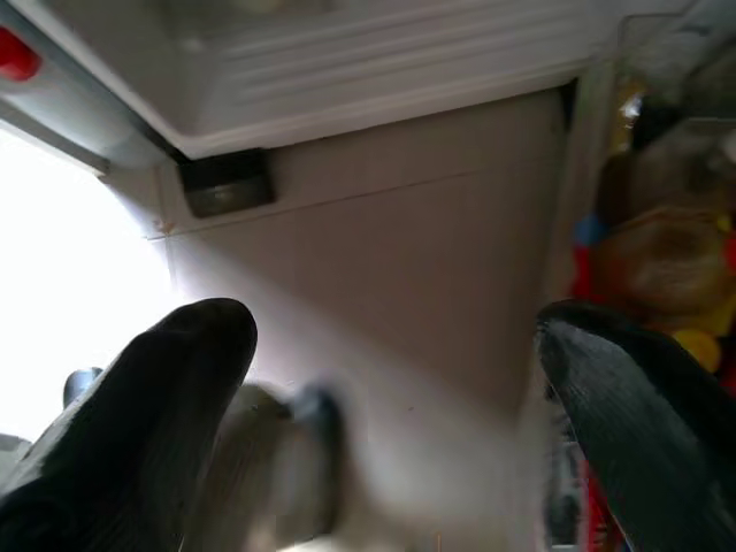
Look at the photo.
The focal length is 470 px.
Give me the depth of the point at (682, 384). 6.4 centimeters.
Relative to the camera, is the point at (120, 360) farther off than the point at (406, 475)? (yes/no) No.
Could you estimate how far the fridge door seen at (380, 86) is from the camera? 58.2 centimeters.
Need depth of the point at (254, 140) from the camera. 60.3 centimeters.
Tell me how far into the scene the point at (307, 399) sits, measured from the camera. 61.9 centimeters.
distance camera the point at (131, 298) 64.5 centimeters.
Is the point at (104, 192) at less than 52 centimeters from the camera? (yes/no) No.
